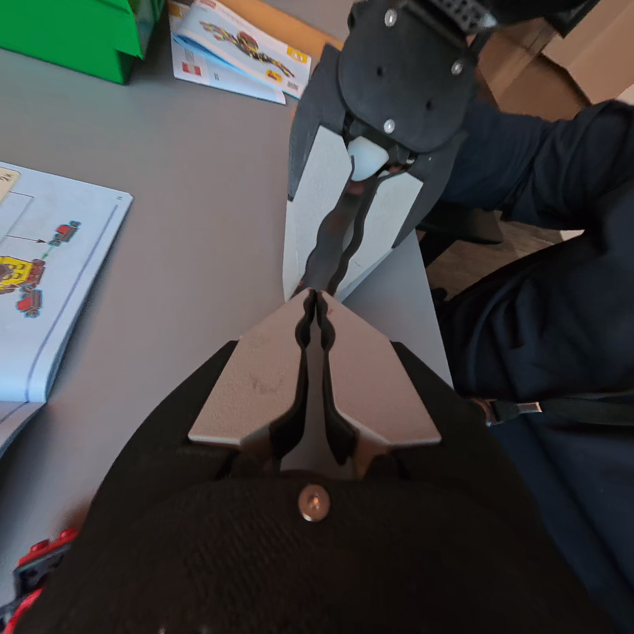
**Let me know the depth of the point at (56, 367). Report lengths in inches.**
5.0 in

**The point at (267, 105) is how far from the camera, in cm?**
26.9 cm

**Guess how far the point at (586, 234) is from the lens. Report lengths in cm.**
25.0 cm

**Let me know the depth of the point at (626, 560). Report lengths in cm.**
16.7 cm

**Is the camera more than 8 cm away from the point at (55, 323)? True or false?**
true

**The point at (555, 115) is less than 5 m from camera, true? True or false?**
true

